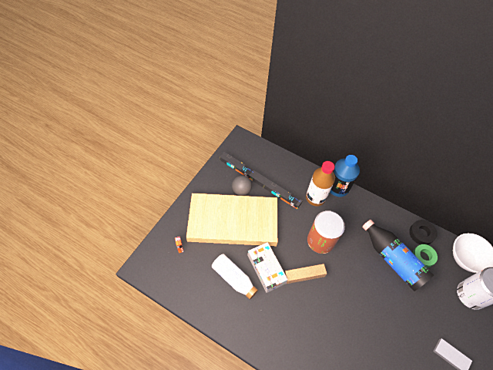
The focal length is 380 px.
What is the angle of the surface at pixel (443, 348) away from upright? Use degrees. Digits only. 90
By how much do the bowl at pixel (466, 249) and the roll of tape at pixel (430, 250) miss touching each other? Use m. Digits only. 0.04
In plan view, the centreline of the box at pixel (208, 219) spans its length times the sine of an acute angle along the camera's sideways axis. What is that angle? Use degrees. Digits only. 88
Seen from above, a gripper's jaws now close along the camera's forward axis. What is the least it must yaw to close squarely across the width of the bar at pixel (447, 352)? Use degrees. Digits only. 39
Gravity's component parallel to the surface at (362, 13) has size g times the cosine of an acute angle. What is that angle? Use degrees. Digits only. 0
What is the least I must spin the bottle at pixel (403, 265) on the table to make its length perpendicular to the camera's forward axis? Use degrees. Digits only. 54
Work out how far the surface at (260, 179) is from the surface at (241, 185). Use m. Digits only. 0.08
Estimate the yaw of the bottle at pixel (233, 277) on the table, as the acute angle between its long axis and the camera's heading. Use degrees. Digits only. 51
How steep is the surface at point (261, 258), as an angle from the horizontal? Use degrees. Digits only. 0
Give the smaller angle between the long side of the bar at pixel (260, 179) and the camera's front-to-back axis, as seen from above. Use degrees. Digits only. 58
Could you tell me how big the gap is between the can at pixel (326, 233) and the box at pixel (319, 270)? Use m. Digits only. 0.04
